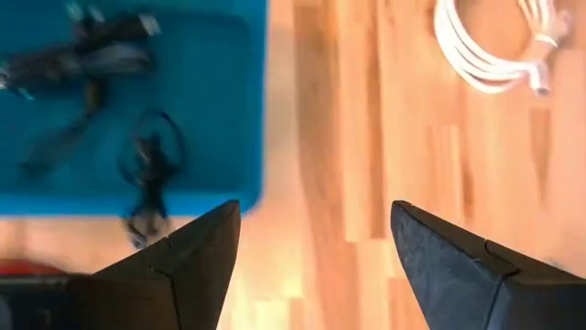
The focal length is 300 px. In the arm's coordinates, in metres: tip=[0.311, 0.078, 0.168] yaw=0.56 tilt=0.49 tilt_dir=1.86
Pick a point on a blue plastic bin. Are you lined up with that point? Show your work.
Blue plastic bin: pixel (202, 85)
Where the gripper would land: (280, 210)
Gap right in the picture ≈ -0.074 m
Gap up in the picture ≈ 0.112 m
Picture right, in the arm's axes = (cos(yaw), sin(yaw)) = (cos(0.56), sin(0.56)) = (0.847, 0.531)
Picture up, in the arm's axes = (-sin(yaw), cos(yaw)) = (-0.531, 0.847)
Move = gap right × picture right + gap up × picture up = -0.074 × (0.847, 0.531) + 0.112 × (-0.531, 0.847) = (-0.122, 0.056) m
Goal = tip + move = (0.311, 0.078) + (-0.122, 0.056) = (0.189, 0.134) m
Length of the move = √((-0.122)² + 0.056²) = 0.134 m
Lined up (within 0.02 m)? 0.134 ≥ 0.02, so no
